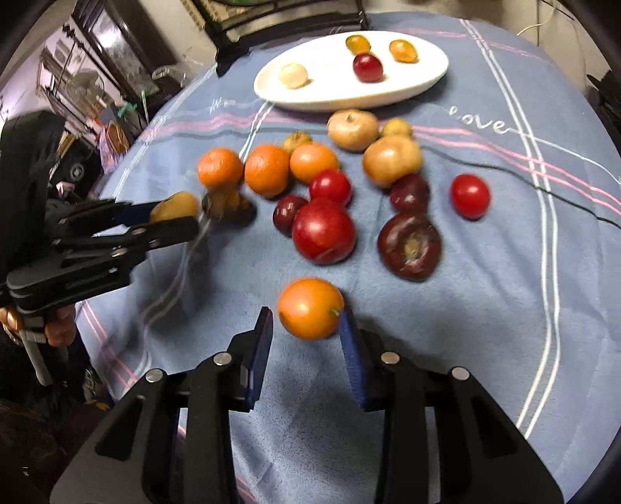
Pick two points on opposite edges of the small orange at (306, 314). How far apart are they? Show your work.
Actual span ~ 3.5 cm
Endpoints: (299, 338), (319, 278)
Span in the image = sqrt((319 - 299)**2 + (338 - 278)**2) = 63 px
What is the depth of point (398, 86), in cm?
16.7
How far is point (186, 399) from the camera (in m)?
0.06
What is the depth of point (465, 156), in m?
0.16
